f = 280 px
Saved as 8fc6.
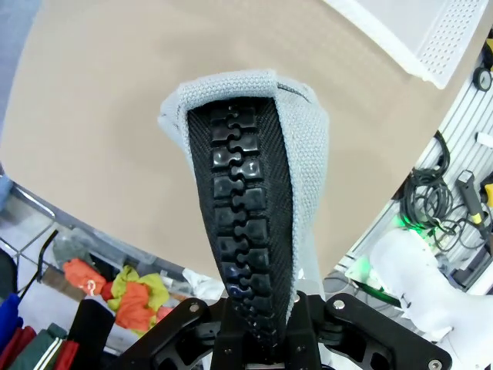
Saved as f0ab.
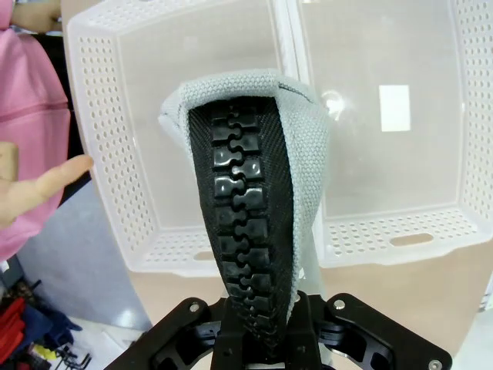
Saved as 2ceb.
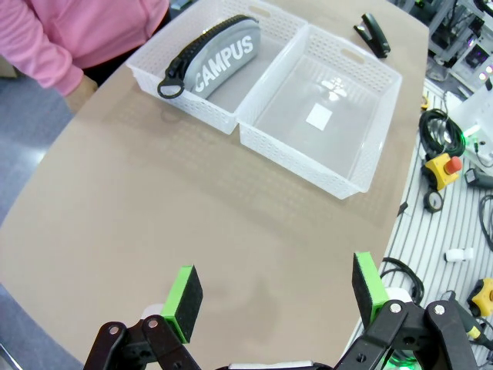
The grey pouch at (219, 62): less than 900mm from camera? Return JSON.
{"answer": true}
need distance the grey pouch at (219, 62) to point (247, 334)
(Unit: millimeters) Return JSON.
{"answer_mm": 443}
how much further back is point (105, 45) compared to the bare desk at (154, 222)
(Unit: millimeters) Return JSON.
{"answer_mm": 147}
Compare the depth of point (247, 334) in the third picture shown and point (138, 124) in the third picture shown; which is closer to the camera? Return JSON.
{"answer": "point (247, 334) in the third picture shown"}
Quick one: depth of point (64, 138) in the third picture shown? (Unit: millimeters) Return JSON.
{"answer_mm": 425}
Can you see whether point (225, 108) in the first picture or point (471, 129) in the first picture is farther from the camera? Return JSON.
{"answer": "point (471, 129) in the first picture"}
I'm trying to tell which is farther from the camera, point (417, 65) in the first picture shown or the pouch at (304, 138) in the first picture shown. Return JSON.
{"answer": "point (417, 65) in the first picture shown"}
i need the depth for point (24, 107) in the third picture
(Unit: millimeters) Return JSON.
{"answer_mm": 1415}
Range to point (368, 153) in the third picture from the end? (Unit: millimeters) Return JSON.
{"answer_mm": 374}
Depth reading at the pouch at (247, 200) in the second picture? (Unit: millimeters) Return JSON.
{"answer_mm": 68}
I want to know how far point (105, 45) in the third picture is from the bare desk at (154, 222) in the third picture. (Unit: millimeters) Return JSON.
{"answer_mm": 466}
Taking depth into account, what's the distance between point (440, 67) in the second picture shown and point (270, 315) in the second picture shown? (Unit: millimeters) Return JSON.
{"answer_mm": 317}
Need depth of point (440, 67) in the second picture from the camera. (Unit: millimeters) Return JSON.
{"answer_mm": 239}
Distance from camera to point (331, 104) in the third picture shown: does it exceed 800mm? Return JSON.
{"answer": false}
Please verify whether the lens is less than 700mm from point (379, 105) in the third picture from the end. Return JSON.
{"answer": true}
